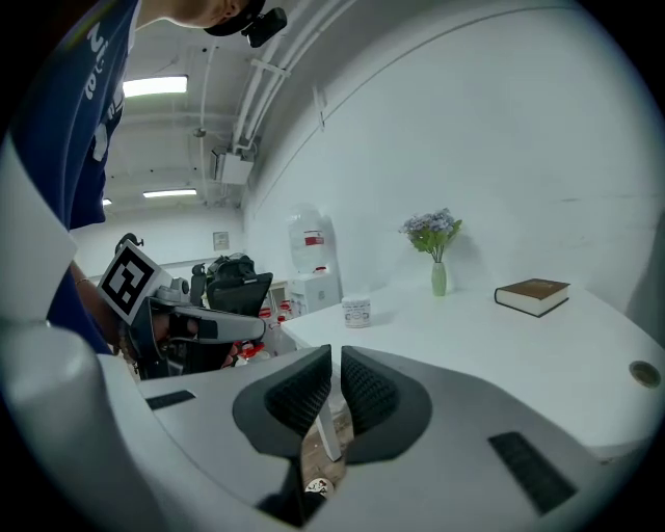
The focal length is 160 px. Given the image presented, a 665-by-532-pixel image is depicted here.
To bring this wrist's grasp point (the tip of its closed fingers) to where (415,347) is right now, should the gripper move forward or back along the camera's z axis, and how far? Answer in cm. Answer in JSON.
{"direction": "forward", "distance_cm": 17.0}

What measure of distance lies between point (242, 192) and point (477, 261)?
17.535ft

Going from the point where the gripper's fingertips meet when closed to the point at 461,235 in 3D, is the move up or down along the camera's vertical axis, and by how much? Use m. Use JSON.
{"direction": "up", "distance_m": 0.194}

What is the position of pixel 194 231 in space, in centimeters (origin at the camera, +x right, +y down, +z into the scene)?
(-418.0, -111.8, 369.1)

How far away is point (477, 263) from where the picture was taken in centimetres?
51.4

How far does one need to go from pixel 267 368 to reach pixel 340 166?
1.275 meters

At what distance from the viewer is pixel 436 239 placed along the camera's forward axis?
1.625 ft

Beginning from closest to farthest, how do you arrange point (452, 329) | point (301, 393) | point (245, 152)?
point (301, 393) → point (452, 329) → point (245, 152)

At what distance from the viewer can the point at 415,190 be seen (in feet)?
2.219

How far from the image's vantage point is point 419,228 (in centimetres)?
49.3

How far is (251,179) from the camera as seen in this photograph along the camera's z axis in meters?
3.225

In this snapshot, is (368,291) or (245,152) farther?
(245,152)

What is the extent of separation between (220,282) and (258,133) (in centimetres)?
302.4

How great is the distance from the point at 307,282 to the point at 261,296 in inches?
18.91

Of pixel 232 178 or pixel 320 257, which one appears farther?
pixel 232 178

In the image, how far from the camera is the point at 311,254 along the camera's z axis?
1.142 meters

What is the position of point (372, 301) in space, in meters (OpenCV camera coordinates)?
(0.152, 0.135, 0.621)

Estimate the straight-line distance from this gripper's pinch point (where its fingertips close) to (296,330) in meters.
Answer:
0.360

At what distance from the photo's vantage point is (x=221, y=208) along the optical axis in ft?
13.806

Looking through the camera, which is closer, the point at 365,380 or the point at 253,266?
the point at 365,380

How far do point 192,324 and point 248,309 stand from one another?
1.211 m

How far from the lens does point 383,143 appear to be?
2.465 ft

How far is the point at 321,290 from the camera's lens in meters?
1.118

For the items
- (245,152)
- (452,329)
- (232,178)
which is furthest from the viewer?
(232,178)

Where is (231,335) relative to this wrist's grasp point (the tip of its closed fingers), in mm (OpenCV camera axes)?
(-104, 18, 36)

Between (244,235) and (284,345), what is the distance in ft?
14.986

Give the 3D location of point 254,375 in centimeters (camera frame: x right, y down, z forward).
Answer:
(-3.8, 5.0, 6.1)
